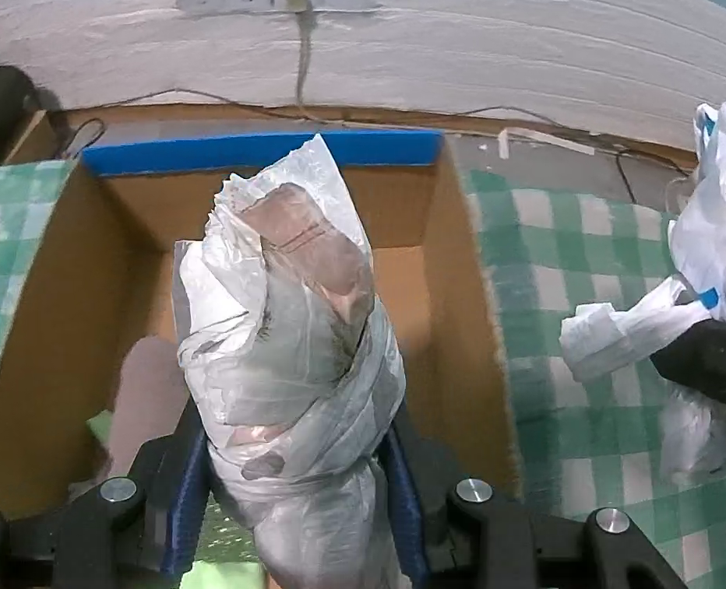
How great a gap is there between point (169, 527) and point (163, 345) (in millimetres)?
186

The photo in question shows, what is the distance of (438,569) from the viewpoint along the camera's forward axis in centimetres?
6.9

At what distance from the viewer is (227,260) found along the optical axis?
0.09 metres

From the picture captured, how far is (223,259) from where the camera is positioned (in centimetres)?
8.6

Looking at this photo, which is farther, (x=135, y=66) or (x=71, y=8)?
(x=135, y=66)

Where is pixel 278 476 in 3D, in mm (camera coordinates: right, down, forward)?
(-16, 36, 87)

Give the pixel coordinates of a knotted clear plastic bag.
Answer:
(296, 343)

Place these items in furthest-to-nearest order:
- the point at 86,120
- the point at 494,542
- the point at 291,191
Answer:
the point at 86,120 → the point at 291,191 → the point at 494,542

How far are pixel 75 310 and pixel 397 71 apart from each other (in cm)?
76.3

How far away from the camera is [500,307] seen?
31.9 centimetres

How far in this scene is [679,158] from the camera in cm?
93.7

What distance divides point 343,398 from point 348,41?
831 mm

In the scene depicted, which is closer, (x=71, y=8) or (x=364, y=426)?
(x=364, y=426)

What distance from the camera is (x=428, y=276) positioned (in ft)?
1.09

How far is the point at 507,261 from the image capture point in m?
0.33

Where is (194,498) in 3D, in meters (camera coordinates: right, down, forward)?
(-0.031, 0.040, 0.082)

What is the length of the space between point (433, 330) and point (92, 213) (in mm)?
235

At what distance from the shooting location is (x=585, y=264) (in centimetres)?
34.6

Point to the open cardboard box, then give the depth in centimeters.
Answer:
(459,312), 24.9 centimeters
